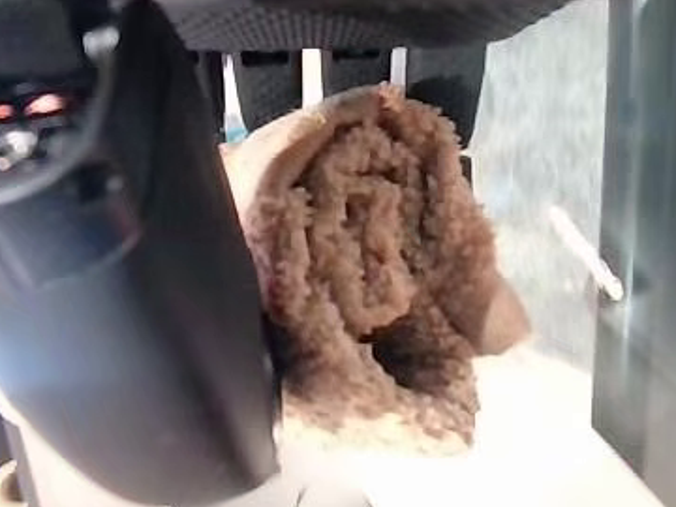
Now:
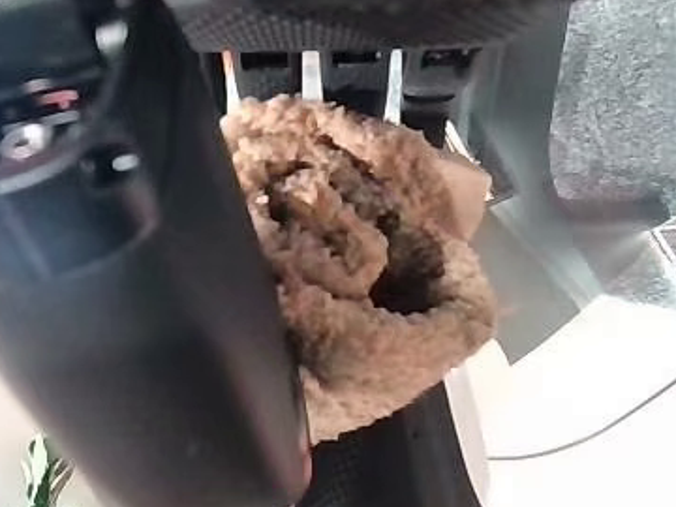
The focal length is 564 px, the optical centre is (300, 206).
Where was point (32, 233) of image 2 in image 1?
on the gripper
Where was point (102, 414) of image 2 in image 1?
on the gripper
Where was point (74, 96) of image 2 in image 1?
moved
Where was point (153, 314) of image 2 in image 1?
on the gripper
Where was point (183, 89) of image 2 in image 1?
on the gripper
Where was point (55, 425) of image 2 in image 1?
on the gripper
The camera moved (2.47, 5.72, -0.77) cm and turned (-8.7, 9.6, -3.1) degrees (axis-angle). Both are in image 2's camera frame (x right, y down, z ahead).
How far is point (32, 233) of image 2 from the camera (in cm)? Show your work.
In image 1: it moves with the camera, so can't triangulate
Estimated depth ≈ 6.2 cm
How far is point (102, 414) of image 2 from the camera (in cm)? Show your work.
In image 1: it moves with the camera, so can't triangulate
Estimated depth ≈ 8.2 cm
